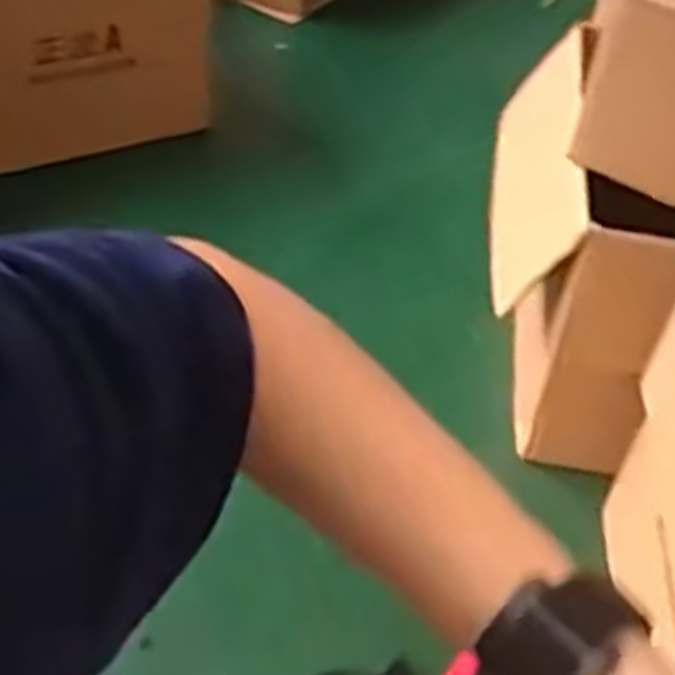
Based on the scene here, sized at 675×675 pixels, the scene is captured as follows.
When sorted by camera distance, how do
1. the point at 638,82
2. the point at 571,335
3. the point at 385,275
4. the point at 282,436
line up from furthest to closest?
the point at 385,275 → the point at 571,335 → the point at 638,82 → the point at 282,436

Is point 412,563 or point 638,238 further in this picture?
point 638,238

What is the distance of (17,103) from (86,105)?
0.356ft

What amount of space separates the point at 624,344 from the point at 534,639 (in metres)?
1.015

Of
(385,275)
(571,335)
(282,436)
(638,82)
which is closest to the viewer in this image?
(282,436)

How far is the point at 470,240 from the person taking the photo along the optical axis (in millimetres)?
1671

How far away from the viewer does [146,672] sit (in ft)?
4.195

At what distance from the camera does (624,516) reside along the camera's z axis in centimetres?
119.5

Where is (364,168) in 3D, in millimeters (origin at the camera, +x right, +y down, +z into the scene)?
(45, -280, 1802)

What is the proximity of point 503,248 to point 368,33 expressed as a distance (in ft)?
2.736

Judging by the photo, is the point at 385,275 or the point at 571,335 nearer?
the point at 571,335

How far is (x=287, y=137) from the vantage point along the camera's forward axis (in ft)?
5.925

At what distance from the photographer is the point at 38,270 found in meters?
0.332

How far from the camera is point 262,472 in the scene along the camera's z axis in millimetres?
391

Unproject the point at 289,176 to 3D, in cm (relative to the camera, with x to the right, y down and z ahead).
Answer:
(-7.8, -26.3, 178.6)

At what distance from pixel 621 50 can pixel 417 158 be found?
670 millimetres

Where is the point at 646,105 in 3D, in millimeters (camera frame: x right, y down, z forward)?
(339, -254, 1198)

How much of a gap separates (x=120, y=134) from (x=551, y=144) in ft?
2.644

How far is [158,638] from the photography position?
134.1 centimetres

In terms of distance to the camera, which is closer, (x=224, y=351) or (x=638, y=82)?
(x=224, y=351)

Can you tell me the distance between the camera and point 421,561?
0.380 meters

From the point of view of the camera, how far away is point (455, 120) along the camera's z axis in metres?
1.799

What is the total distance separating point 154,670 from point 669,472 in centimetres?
63.0
